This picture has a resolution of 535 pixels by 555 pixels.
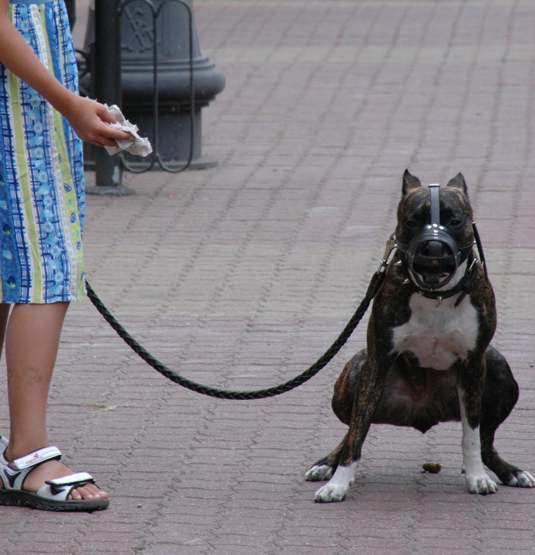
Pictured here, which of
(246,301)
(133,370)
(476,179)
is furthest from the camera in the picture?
(476,179)

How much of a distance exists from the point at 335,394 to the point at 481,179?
10652 millimetres

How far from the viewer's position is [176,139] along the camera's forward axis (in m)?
20.4

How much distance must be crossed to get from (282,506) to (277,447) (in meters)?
1.23

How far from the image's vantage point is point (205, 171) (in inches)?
802

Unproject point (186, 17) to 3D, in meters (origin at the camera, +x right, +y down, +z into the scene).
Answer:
(-0.74, -2.39, 20.12)

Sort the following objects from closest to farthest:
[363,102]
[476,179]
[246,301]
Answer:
[246,301] < [476,179] < [363,102]

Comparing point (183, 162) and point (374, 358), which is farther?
point (183, 162)

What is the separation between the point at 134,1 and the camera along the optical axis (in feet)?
64.7

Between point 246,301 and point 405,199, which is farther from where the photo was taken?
point 246,301

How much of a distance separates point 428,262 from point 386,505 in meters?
1.13

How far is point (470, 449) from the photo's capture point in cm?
804

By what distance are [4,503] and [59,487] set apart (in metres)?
0.29

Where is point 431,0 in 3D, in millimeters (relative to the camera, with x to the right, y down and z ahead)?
(2837, -4797, 37937)

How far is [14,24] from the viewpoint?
734cm

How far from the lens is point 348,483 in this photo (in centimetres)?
795

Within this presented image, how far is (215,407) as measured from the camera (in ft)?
33.5

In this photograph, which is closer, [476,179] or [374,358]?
[374,358]

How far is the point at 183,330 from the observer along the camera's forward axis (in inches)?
490

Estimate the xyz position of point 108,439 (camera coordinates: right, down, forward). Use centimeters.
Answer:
(-67, 69, 930)

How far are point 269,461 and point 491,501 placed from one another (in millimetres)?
1154

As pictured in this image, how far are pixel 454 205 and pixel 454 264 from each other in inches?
13.3

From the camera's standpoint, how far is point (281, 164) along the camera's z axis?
20391 millimetres
